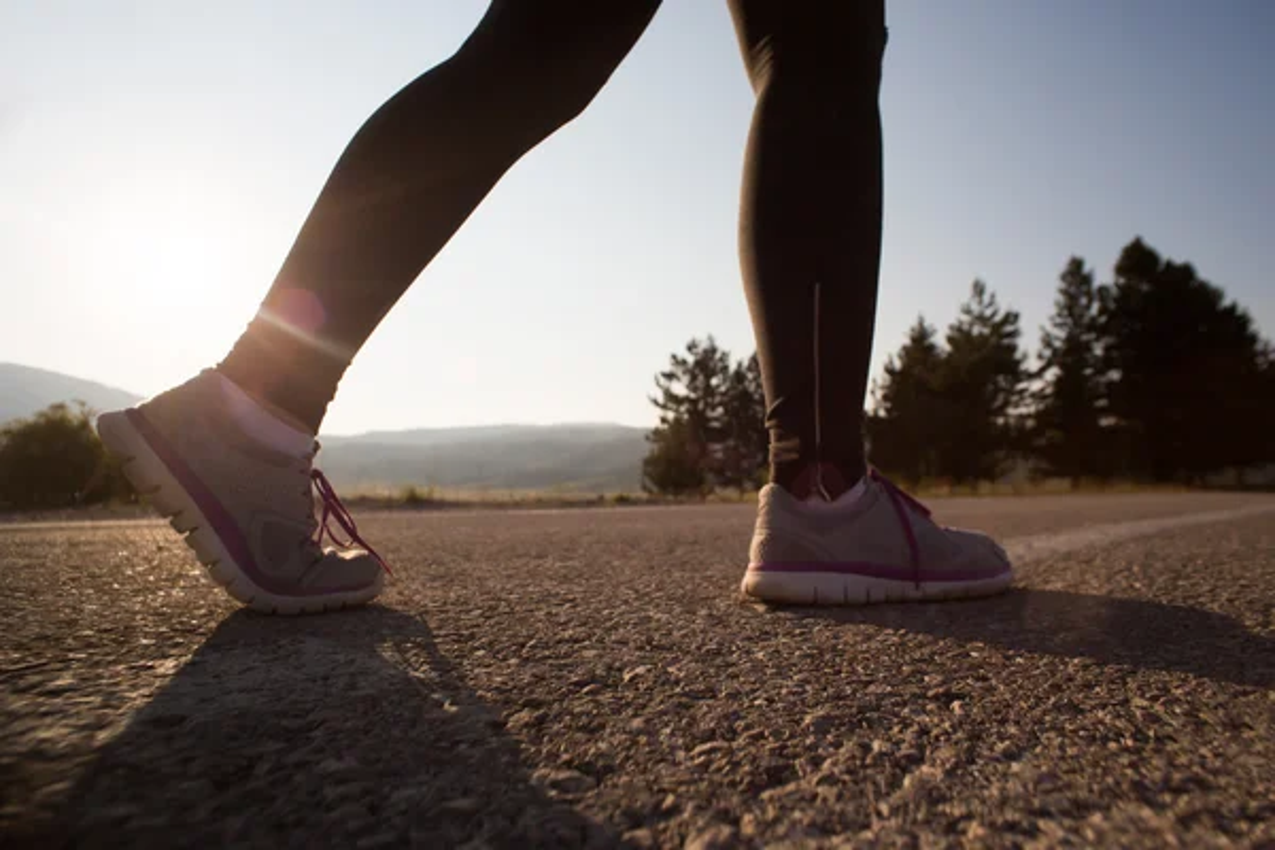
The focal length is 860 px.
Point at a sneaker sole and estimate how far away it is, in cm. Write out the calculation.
Pixel: (202, 530)
Opposite edges: (98, 434), (319, 613)
Span in pixels = √((319 - 98)² + (613 - 434)²) = 284 px
True span ≈ 24.0 cm
Distance from the camera = focal length × true span / span in pixels = 860 × 24.0 / 284 = 72.7 cm
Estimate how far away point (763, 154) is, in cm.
88.5
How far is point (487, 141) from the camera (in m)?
0.784
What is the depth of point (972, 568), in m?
0.882
